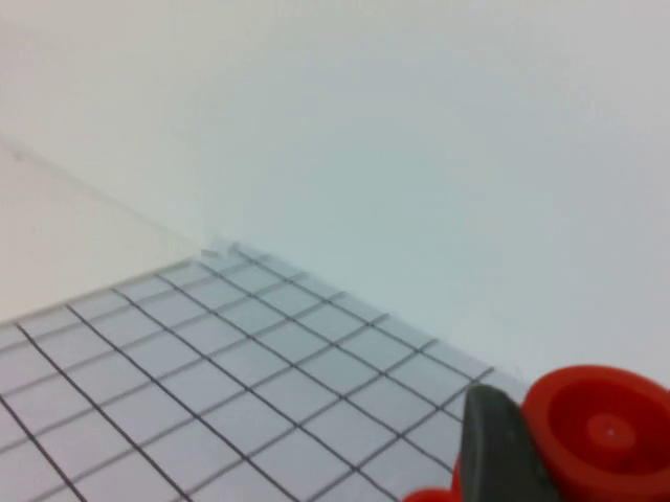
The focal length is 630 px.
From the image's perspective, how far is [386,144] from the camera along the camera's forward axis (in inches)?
15.28

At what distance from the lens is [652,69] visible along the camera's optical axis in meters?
0.28

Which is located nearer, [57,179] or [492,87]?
[492,87]

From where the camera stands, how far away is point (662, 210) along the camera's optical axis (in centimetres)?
29.9

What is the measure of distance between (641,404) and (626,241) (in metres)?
0.22

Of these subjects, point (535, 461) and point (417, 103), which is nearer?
point (535, 461)

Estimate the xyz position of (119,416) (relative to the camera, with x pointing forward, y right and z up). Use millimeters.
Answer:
(367, -119, -91)

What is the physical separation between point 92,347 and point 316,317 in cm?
15.7

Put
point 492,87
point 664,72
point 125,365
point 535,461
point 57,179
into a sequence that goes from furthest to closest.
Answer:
point 57,179 → point 125,365 → point 492,87 → point 664,72 → point 535,461

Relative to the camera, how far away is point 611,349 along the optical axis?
0.34 metres

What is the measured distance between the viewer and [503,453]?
0.288 feet

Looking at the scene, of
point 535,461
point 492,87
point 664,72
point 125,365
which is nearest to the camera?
point 535,461

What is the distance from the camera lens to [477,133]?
1.138ft

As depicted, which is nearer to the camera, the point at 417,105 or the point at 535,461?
the point at 535,461

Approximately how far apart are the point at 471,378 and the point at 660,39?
22.4cm

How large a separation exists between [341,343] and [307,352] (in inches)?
1.04

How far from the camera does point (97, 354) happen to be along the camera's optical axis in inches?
16.55

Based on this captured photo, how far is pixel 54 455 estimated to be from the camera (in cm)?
33.8

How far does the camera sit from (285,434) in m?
0.36

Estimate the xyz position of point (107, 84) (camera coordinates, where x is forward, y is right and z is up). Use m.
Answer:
(0.596, -0.205, 0.165)

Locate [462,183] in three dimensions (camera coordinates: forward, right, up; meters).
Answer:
(0.362, 0.077, 0.044)

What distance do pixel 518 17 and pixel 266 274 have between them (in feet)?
0.94

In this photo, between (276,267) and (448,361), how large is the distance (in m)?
0.17
